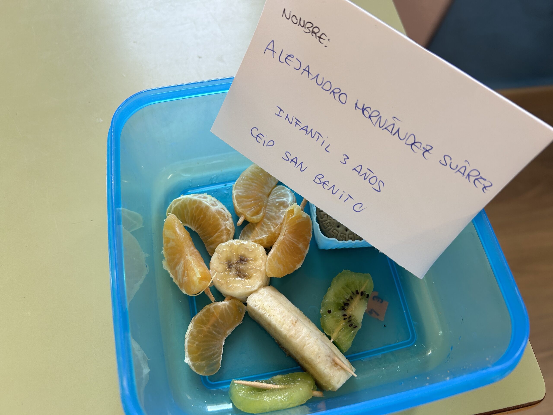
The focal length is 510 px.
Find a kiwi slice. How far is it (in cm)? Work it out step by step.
Location: (345, 307)
Endpoints: (335, 343), (355, 273)
Apparent size = √((355 − 335)² + (343 − 273)²) = 73 px
Actual size ≈ 4.5 cm
Depth = focal length × actual size / apparent size = 510 × 4.5 / 73 = 31.4 cm
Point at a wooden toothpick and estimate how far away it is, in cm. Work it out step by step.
Location: (272, 387)
Endpoints: (233, 381), (324, 395)
Apparent size = √((324 − 233)² + (395 − 381)²) = 92 px
Actual size ≈ 5.1 cm
Depth = focal length × actual size / apparent size = 510 × 5.1 / 92 = 28.3 cm
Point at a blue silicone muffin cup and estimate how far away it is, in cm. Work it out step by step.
Location: (331, 241)
Endpoints: (309, 213), (371, 245)
Apparent size = √((371 − 309)² + (245 − 213)²) = 70 px
Actual size ≈ 4.5 cm
Depth = focal length × actual size / apparent size = 510 × 4.5 / 70 = 32.8 cm
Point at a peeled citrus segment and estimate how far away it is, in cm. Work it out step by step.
Location: (183, 258)
Endpoints: (167, 217), (198, 293)
Apparent size = √((198 − 167)² + (293 − 217)²) = 82 px
Actual size ≈ 4.9 cm
Depth = focal length × actual size / apparent size = 510 × 4.9 / 82 = 30.5 cm
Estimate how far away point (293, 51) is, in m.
0.247
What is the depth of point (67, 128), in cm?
35.3
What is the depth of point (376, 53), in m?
0.230
